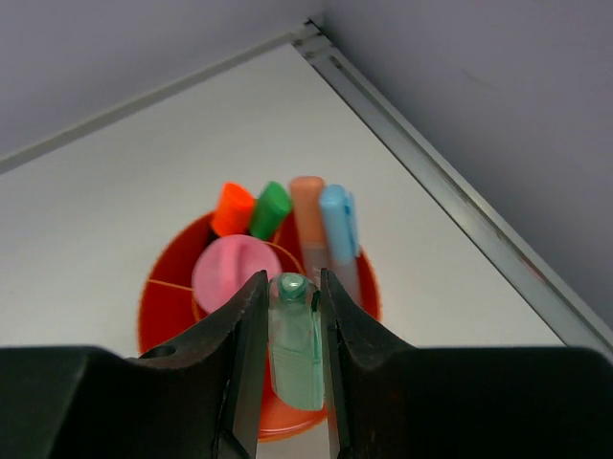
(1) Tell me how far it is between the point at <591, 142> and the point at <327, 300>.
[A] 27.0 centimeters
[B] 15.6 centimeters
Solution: A
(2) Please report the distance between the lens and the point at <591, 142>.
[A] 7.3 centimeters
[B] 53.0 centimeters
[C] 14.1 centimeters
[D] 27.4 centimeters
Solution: D
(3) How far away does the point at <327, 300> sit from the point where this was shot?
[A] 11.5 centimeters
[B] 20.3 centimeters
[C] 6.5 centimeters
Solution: A
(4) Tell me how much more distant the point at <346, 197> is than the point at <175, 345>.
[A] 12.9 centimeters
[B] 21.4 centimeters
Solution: A
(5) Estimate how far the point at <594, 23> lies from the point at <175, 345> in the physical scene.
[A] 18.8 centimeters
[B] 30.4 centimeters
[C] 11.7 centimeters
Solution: B
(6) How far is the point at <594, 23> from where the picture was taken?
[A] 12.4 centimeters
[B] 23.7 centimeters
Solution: B
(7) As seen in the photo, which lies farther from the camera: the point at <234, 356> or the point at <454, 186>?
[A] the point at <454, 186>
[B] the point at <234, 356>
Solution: A
